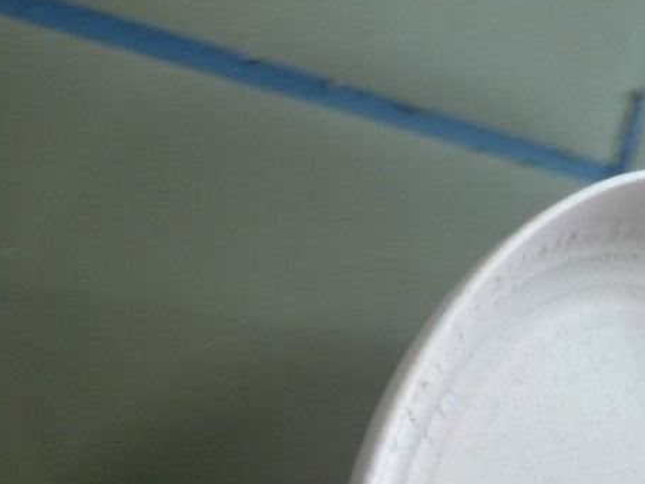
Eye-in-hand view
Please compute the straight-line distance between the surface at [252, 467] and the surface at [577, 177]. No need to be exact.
171 millimetres
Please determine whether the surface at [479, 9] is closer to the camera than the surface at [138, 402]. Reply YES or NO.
NO
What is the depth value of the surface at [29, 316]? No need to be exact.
194 millimetres
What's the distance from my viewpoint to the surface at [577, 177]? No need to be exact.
274 millimetres
